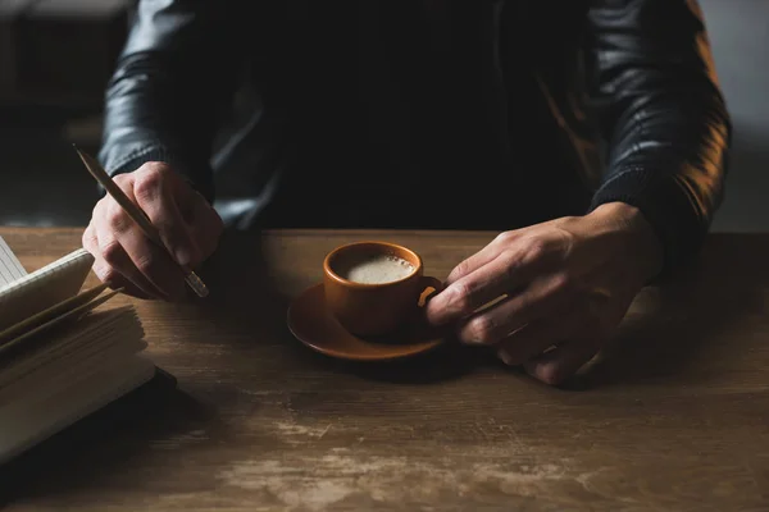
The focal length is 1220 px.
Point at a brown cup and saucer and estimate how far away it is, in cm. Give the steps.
Position in the image: (367, 305)
Endpoints: (289, 320), (440, 288)
Size in pixels = sqrt((440 - 289)^2 + (320 - 288)^2) = 154 px
True size: about 11.7 cm
Depth = focal length * true size / size in pixels = 1220 * 11.7 / 154 = 92.7 cm
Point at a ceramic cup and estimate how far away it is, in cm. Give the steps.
Position in the image: (373, 295)
Endpoints: (323, 283), (438, 289)
Size in pixels = sqrt((438 - 323)^2 + (289 - 283)^2) = 115 px
True size: about 8.6 cm
Depth = focal length * true size / size in pixels = 1220 * 8.6 / 115 = 91.2 cm
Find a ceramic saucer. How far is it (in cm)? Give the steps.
Position in the image: (345, 342)
Endpoints: (289, 316), (435, 347)
Size in pixels = sqrt((435 - 289)^2 + (347 - 316)^2) = 149 px
True size: about 11.3 cm
Depth = focal length * true size / size in pixels = 1220 * 11.3 / 149 = 92.5 cm
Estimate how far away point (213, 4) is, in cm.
125.7
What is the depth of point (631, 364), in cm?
91.8
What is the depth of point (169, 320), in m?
0.97
